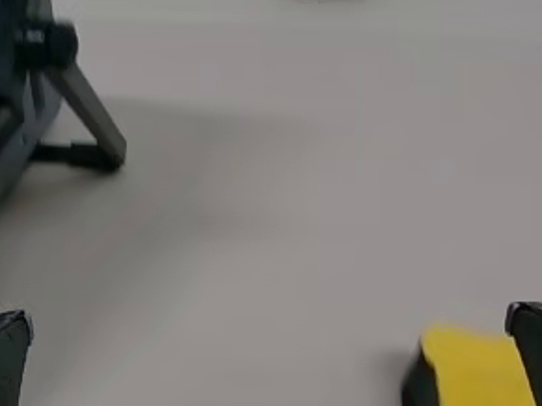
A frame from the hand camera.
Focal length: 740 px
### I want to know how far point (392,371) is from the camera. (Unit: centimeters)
22.1 centimeters

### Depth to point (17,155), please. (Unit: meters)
0.262 meters

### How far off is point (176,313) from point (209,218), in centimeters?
5.8 centimeters

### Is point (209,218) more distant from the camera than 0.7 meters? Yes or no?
no

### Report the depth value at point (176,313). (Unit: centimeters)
23.0 centimeters

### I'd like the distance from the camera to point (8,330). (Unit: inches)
3.6 inches

